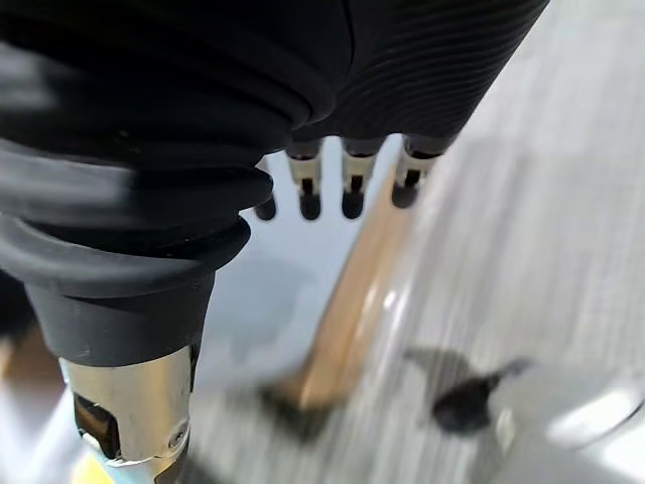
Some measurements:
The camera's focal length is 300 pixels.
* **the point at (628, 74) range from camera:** 22.0 inches
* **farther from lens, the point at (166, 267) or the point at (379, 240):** the point at (379, 240)
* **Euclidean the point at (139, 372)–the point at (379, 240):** 21.9 inches
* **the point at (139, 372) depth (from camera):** 2.5 inches
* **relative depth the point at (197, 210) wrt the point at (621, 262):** -16.8 inches
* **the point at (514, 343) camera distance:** 20.3 inches
